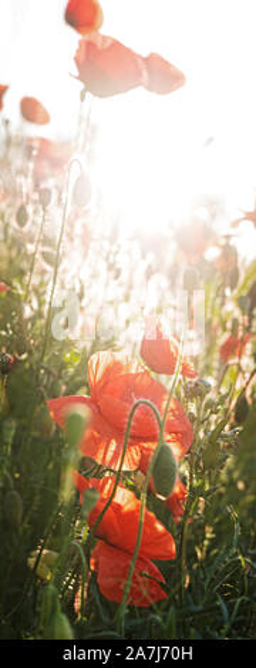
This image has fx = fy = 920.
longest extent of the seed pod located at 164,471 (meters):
0.02
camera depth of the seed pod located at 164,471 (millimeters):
394
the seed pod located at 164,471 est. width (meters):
0.01
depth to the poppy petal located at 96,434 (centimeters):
44
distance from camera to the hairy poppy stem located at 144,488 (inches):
15
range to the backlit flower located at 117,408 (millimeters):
425
